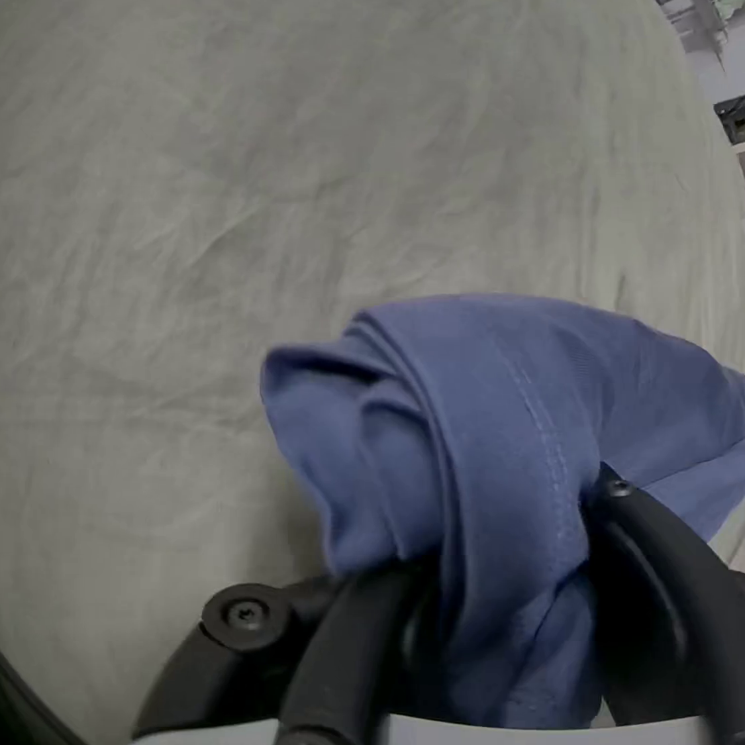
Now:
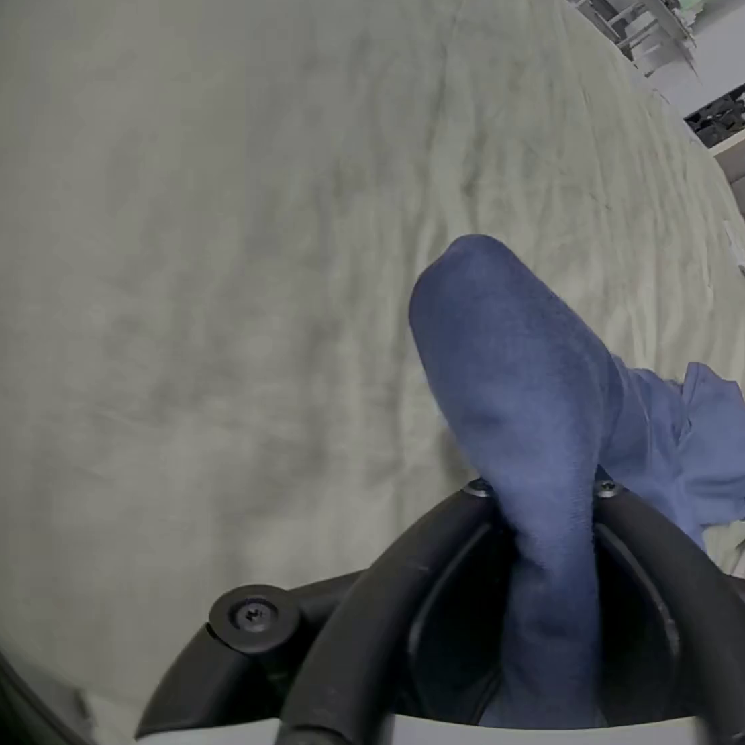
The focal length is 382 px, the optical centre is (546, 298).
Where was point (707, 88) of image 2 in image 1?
[730, 85]
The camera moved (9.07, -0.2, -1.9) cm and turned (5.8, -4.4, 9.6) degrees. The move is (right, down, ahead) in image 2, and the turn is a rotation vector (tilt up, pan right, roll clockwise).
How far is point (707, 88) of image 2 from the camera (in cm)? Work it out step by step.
Match in image 1: (730, 85)
Lens distortion: too large to triangulate
Depth by eye: about 259.4 cm
